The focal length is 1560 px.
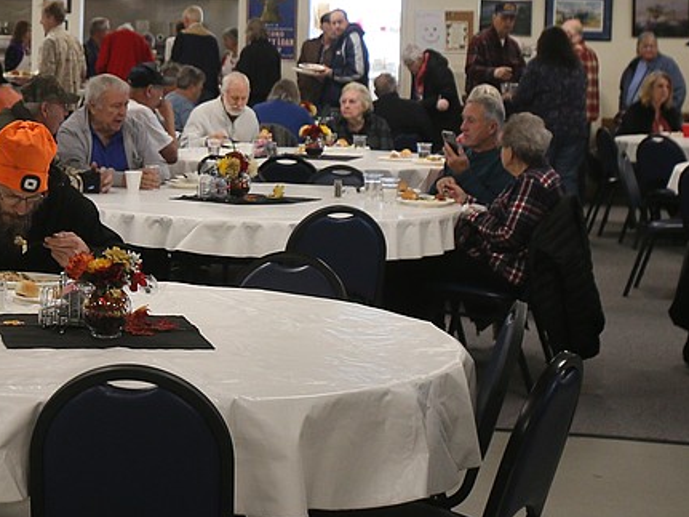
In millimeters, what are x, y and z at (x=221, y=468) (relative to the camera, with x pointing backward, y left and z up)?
(-3198, 251, -426)

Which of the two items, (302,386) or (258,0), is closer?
(302,386)

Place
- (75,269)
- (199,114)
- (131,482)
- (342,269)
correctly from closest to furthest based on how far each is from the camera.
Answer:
1. (131,482)
2. (75,269)
3. (342,269)
4. (199,114)

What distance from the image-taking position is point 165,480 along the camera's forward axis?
10.6ft

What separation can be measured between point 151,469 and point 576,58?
9.45m

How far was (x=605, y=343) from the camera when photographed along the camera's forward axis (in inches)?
344

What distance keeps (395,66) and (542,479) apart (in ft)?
43.4

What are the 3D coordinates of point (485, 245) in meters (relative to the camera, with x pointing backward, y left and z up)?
(-6.94, -0.60, 0.06)

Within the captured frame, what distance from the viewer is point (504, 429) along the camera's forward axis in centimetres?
656

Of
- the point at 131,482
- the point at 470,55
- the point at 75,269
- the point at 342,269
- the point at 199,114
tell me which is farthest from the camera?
the point at 470,55

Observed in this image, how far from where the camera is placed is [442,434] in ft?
12.2

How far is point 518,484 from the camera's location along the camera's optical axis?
138 inches

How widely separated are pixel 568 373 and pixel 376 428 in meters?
0.43

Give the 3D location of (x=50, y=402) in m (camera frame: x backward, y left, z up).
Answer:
(-3.15, 0.60, -0.30)

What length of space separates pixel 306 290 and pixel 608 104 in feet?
40.3

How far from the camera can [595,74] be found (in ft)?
52.6

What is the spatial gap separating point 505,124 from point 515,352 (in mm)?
3245

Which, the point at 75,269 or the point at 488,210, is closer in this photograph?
the point at 75,269

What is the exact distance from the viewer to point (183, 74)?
36.3 ft

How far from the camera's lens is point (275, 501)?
3.44 metres

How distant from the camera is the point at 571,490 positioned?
5.82m

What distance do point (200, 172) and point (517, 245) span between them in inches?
68.1

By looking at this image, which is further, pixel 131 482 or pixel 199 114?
pixel 199 114
